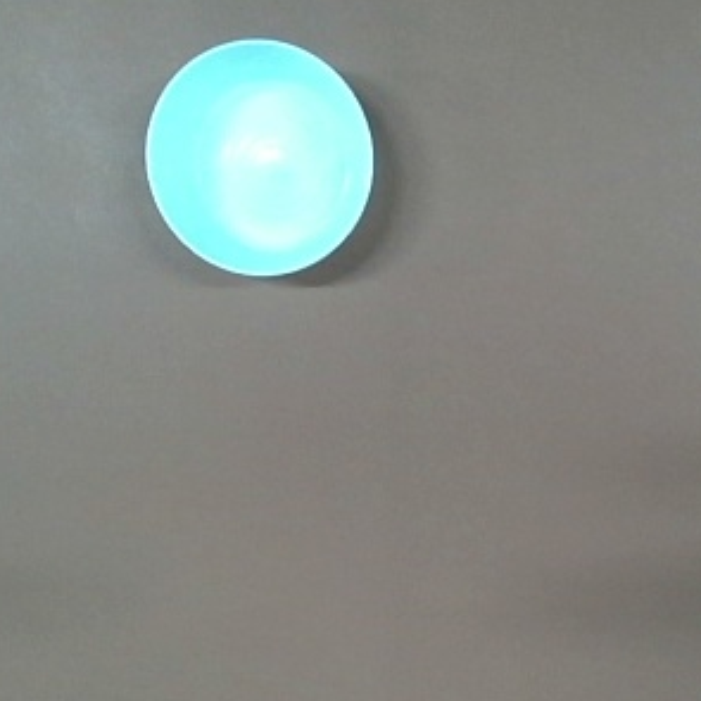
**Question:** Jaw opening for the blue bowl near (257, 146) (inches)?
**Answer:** Maybe 4.7 in.

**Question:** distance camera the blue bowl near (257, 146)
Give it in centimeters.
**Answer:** It's roughly 51.5 cm from the lens.

